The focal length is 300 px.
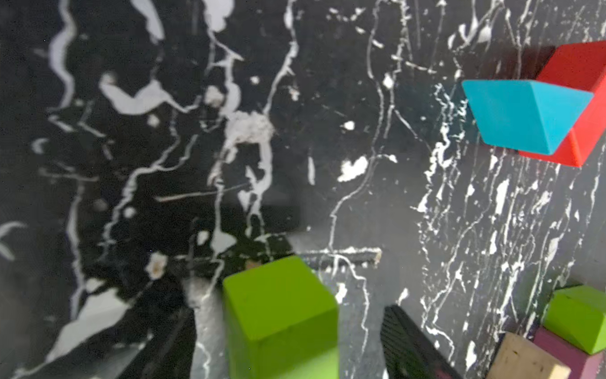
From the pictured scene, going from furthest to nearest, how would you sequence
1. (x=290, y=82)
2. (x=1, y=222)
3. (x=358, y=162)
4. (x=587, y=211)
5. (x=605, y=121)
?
(x=587, y=211) → (x=605, y=121) → (x=358, y=162) → (x=290, y=82) → (x=1, y=222)

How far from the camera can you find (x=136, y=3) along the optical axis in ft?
0.233

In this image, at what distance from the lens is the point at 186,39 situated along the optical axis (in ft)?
0.259

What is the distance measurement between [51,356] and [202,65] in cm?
8.8

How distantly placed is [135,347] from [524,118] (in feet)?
0.551

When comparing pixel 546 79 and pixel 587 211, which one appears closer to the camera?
pixel 546 79

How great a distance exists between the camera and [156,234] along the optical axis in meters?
0.091

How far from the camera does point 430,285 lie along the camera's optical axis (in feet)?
0.545

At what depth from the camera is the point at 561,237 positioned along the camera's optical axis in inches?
9.07

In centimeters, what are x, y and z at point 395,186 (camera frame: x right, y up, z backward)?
(4.0, 0.2, -13.4)

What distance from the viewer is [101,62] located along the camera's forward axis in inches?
2.80

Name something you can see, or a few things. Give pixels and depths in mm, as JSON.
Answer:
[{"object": "green block", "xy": [279, 336], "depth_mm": 85}]

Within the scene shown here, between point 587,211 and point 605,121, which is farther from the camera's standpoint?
point 587,211

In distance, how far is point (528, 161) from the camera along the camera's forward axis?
0.183 meters

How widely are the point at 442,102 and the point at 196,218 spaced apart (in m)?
0.114

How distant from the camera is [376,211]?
13.3 cm

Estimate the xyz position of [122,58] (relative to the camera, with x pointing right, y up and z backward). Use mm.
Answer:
(-47, 32, -73)

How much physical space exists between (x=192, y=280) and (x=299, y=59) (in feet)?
0.253
